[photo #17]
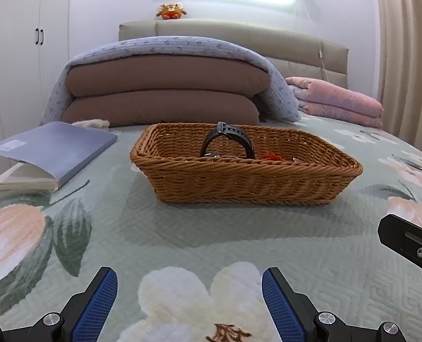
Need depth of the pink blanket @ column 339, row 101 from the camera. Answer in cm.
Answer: 122.6 cm
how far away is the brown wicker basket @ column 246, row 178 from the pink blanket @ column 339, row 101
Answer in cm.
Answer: 128.8 cm
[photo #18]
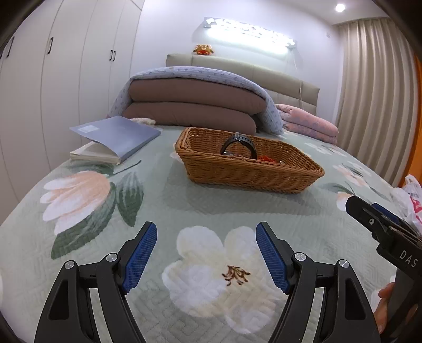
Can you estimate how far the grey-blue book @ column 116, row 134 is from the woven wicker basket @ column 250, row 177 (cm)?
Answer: 34.2 cm
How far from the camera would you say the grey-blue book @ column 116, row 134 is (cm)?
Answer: 36.2 cm
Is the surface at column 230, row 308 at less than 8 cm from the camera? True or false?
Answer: false
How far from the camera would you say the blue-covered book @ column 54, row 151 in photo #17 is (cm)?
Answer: 34.9 cm
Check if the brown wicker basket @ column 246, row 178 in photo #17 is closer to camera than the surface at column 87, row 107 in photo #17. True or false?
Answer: true
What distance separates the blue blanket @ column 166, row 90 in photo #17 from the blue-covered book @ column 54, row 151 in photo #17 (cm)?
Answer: 40.5 cm
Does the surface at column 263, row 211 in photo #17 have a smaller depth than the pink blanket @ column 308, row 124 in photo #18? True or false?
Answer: true
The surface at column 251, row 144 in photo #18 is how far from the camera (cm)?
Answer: 26.0 cm
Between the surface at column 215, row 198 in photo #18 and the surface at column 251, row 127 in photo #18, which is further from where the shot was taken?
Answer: the surface at column 251, row 127 in photo #18
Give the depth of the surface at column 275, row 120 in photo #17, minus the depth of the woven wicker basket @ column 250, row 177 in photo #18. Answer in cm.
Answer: 60.7 cm
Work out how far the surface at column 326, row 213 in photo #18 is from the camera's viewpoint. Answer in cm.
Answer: 24.6 cm
